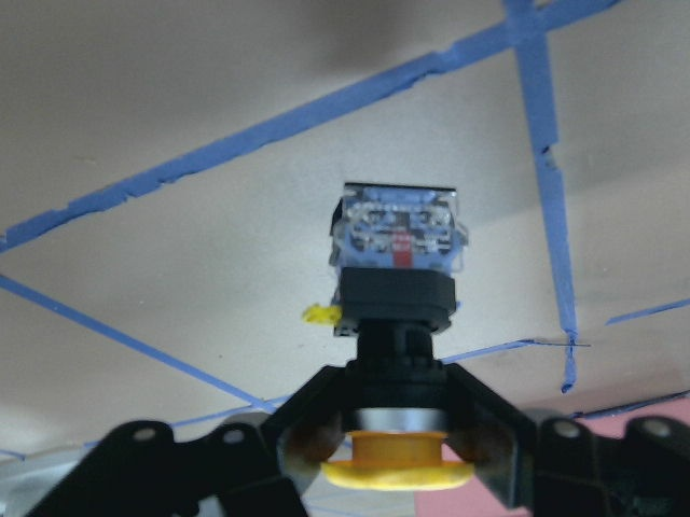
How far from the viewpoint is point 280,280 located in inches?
9.83

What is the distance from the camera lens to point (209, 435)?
10.6 centimetres

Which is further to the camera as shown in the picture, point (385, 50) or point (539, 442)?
point (385, 50)

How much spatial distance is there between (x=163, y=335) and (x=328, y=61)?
198 millimetres

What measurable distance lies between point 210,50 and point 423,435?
120mm

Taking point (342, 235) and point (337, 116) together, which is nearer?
point (342, 235)

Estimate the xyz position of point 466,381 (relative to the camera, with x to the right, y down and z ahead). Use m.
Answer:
(0.029, 0.033, 0.132)

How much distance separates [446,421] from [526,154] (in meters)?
0.112

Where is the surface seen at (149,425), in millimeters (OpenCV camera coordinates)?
(-43, 35, 105)

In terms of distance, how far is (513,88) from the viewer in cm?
16.6

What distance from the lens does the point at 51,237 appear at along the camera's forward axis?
206 mm

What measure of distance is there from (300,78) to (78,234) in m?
0.119

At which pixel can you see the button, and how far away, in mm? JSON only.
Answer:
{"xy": [398, 283], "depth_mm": 129}

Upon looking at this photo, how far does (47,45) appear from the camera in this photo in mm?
138

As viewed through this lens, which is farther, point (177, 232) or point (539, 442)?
point (177, 232)

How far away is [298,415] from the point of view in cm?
11.4

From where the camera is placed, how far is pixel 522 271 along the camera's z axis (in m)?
0.266

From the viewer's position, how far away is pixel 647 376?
0.438m
